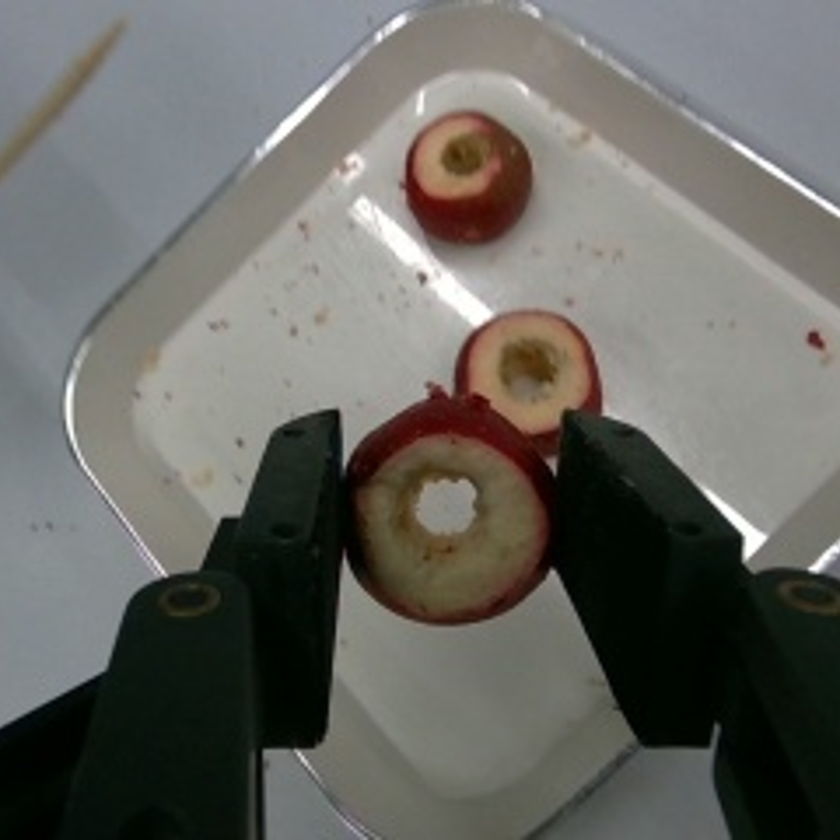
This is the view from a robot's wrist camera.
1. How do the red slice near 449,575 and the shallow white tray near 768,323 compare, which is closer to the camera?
the red slice
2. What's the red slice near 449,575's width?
Approximately 2.1 cm.
